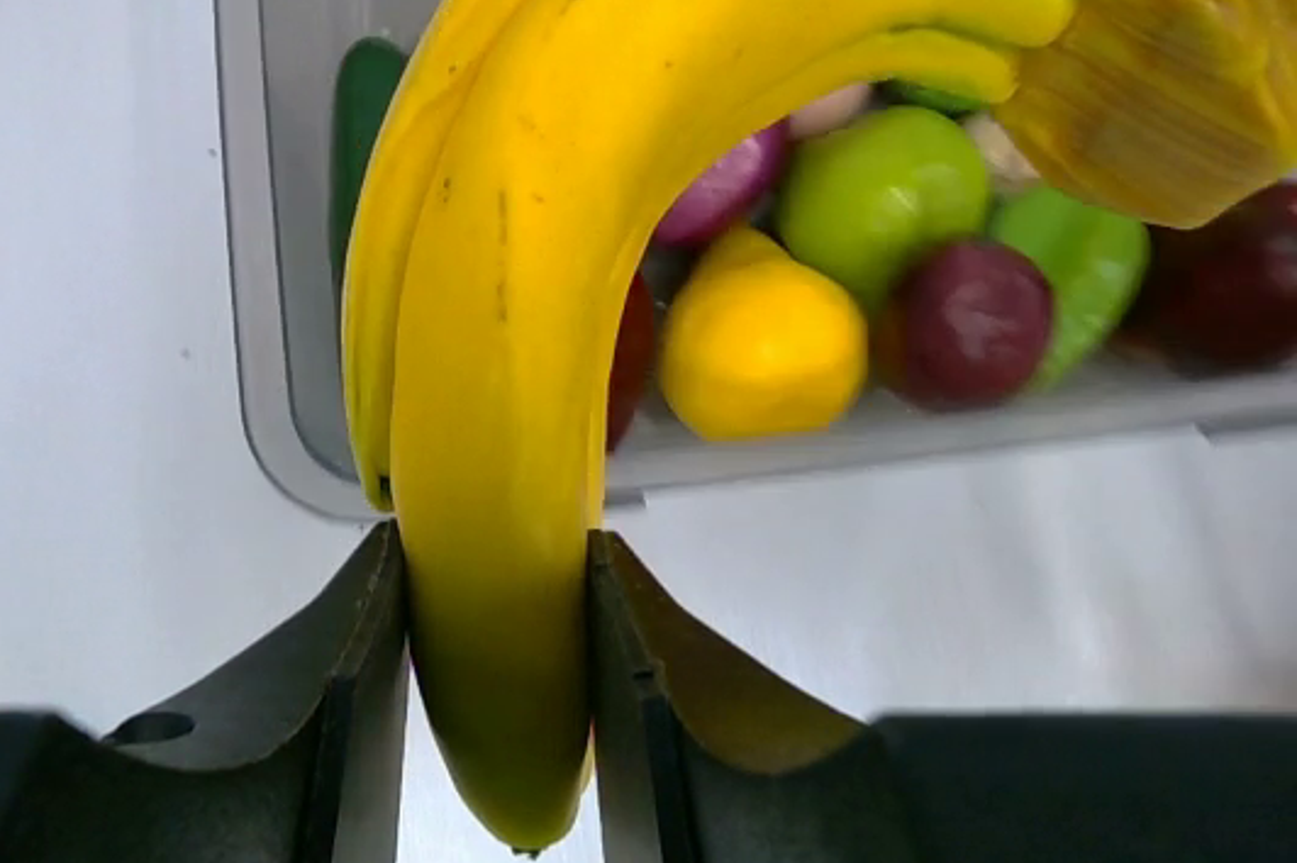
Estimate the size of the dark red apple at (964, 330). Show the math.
Physical span ~ 5.4 cm
Endpoints: (964, 242), (964, 405)
Span in pixels = 405 - 242 = 163 px
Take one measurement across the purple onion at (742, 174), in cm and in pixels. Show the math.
Physical span ~ 6.0 cm
Endpoints: (673, 244), (786, 131)
Span in pixels = sqrt((786 - 673)**2 + (244 - 131)**2) = 160 px
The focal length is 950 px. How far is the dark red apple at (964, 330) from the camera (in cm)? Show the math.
Depth = focal length * physical span / span in pixels = 950 * 5.4 / 163 = 31.5 cm
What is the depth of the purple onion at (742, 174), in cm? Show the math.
Depth = focal length * physical span / span in pixels = 950 * 6.0 / 160 = 35.6 cm
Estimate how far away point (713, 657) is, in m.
0.093
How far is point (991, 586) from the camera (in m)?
0.377
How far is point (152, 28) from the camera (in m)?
0.433
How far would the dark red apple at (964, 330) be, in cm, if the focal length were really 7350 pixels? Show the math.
Depth = focal length * physical span / span in pixels = 7350 * 5.4 / 163 = 243.5 cm
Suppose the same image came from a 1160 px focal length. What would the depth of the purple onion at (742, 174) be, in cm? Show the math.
Depth = focal length * physical span / span in pixels = 1160 * 6.0 / 160 = 43.5 cm
